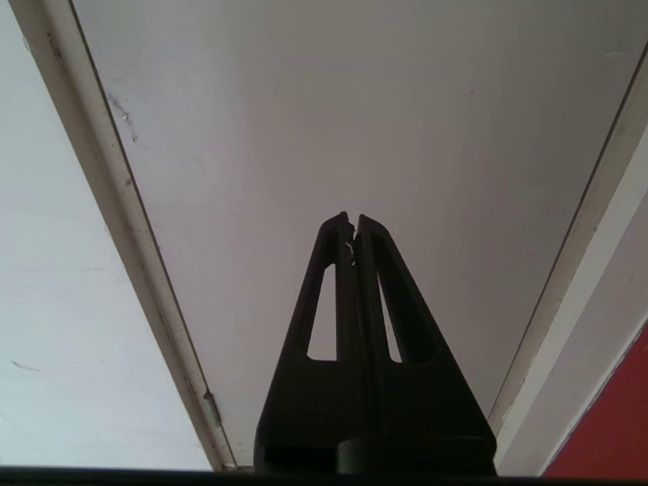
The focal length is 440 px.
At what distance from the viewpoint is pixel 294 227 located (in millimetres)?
513

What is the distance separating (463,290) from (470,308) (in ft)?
0.124

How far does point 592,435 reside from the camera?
67.9cm

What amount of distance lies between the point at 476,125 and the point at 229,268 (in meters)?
0.331

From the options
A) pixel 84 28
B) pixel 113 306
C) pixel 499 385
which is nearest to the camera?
pixel 84 28

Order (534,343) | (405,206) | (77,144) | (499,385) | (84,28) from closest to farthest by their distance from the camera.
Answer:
(84,28) → (77,144) → (405,206) → (534,343) → (499,385)

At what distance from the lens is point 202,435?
0.793m

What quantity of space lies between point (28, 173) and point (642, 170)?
62.2cm

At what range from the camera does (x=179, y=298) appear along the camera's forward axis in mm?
589

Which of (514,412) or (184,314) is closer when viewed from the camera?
(184,314)

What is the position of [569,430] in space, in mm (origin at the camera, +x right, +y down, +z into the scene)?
(414, 316, 738)

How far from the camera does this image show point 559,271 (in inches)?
22.24

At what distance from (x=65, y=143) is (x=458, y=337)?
0.556 meters

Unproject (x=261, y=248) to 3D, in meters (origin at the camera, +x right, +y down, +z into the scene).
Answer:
(-0.076, 0.007, 0.534)

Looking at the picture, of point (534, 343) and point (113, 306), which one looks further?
point (534, 343)

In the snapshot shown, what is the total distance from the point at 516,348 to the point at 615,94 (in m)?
0.391

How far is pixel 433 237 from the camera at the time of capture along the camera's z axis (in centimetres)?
52.6

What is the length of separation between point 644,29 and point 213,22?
0.370 m

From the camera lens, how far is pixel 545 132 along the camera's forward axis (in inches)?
17.39

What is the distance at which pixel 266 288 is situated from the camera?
0.579 metres

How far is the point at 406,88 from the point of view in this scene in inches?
16.20

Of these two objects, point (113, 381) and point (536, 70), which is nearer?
point (536, 70)

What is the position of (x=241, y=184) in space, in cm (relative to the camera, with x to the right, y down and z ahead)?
(-9.0, -6.4, 47.5)
